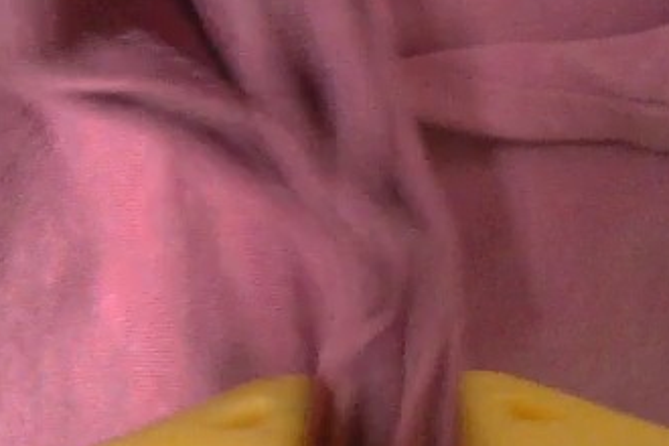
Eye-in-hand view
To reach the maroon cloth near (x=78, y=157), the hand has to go left.
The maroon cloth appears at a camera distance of 12 cm.
